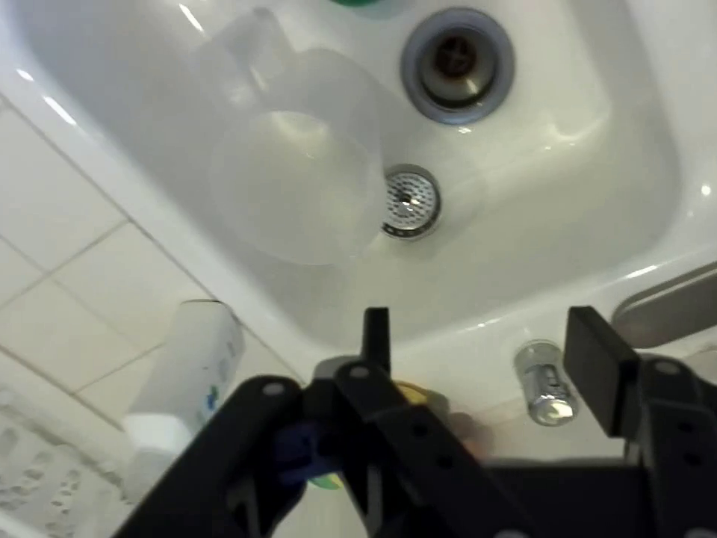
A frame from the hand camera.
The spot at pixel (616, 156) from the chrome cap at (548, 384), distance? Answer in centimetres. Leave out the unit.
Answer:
24.9
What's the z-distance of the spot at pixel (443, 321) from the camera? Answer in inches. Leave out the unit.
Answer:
20.4
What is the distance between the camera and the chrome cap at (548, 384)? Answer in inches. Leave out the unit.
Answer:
17.7
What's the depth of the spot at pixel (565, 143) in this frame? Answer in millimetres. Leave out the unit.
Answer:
585
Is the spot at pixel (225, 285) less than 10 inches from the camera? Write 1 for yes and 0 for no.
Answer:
0
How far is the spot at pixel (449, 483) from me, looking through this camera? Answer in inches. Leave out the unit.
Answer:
3.2
